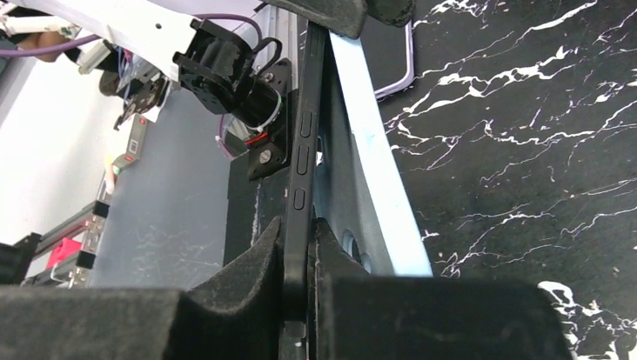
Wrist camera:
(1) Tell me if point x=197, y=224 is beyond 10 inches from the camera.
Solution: Yes.
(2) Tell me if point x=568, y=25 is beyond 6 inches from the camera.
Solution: Yes.
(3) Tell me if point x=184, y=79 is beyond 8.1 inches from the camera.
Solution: Yes.
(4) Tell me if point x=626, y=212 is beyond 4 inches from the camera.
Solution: Yes.
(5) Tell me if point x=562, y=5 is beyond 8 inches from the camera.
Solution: Yes.
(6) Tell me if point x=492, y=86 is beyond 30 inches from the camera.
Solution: No.
